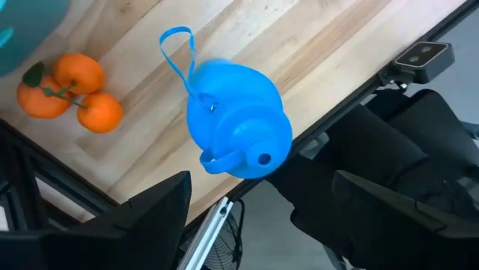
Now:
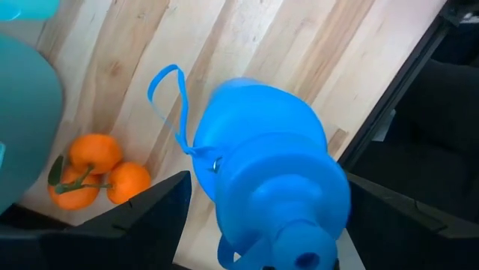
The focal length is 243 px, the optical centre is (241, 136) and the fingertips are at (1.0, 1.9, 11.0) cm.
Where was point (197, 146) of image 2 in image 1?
[200, 91]
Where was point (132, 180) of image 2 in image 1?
[108, 109]
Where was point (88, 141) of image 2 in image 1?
[80, 60]
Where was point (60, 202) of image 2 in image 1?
[27, 105]
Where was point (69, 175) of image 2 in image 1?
[46, 83]
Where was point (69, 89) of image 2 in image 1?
[74, 6]
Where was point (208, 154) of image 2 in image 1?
[206, 99]
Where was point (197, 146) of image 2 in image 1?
[201, 91]
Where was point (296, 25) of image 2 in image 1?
[284, 38]
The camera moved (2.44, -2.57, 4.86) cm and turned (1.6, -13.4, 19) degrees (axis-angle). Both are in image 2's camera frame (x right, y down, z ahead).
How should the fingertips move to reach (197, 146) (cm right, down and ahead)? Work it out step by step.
Same point in image 1: (200, 91)
Lens distortion: small
Corrected for the turn = (200, 91) rotated by (-1.6, 13.4, -19) degrees = (245, 105)
Shift in x = 245 - 197 = 48 px
Pixels from centre = 245 - 241 = 4 px
Depth = (focal length · move right - pixels from centre · move ahead) / shift = (243 · 2.44 - 4 · 4.86) / 48 = (592.92 - 19.44) / 48 = 573.48 / 48 = 11.9 cm
Right of the camera = (x - centre x) · depth / focal length = (197 - 241) · 11.9 / 243 = -2.2 cm
Down from the camera = (y - centre y) · depth / focal length = (146 - 136) · 11.9 / 243 = 0.5 cm
Offset = (right, down, depth) - fingertips = (-2.2, 0.5, 11.9) - (1.0, 1.9, 11.0) = (-3.2, -1.4, 0.9) cm
Between the fingers? maybe
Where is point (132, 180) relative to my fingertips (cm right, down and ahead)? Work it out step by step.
Same point in image 1: (108, 109)
Lens distortion: small
Corrected for the turn = (108, 109) rotated by (-1.6, 13.4, -19) degrees = (173, 150)
Shift in x = 173 - 132 = 41 px
Pixels from centre = 173 - 241 = -68 px
Depth = (focal length · move right - pixels from centre · move ahead) / shift = (243 · 2.44 - (-68) · 4.86) / 41 = (592.92 - (-330.48)) / 41 = 923.4 / 41 = 22.5 cm
Right of the camera = (x - centre x) · depth / focal length = (132 - 241) · 22.5 / 243 = -10.1 cm
Down from the camera = (y - centre y) · depth / focal length = (180 - 136) · 22.5 / 243 = 4.1 cm
Offset = (right, down, depth) - fingertips = (-10.1, 4.1, 22.5) - (1.0, 1.9, 11.0) = (-11.1, 2.2, 11.5) cm
Between the fingers? no
